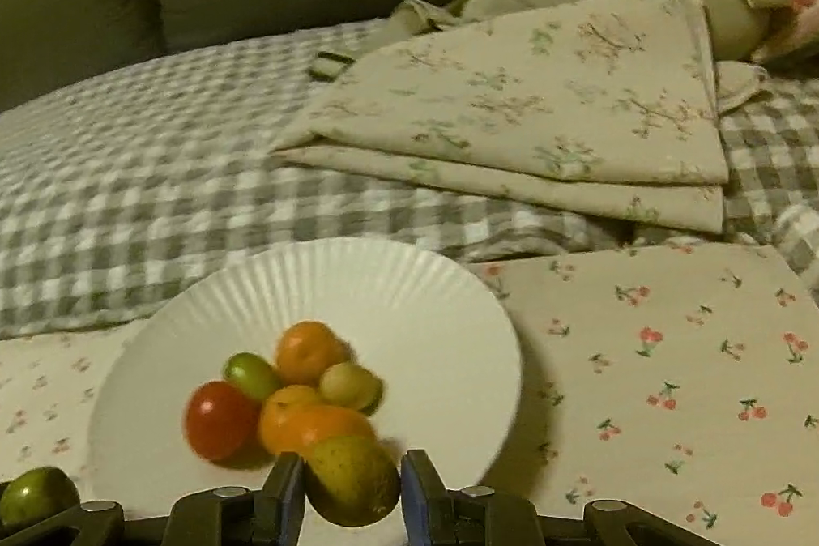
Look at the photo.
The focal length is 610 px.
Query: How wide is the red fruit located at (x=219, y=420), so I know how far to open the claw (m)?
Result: 0.033 m wide.
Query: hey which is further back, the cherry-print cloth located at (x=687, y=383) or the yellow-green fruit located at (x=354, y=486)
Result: Farther: the cherry-print cloth
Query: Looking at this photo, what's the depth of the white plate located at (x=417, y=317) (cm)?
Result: 31.0 cm, roughly.
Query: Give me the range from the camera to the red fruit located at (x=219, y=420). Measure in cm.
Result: The red fruit located at (x=219, y=420) sits about 27.3 cm away.
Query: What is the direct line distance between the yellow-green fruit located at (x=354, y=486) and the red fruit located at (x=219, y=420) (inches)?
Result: Looks like 6.1 in.
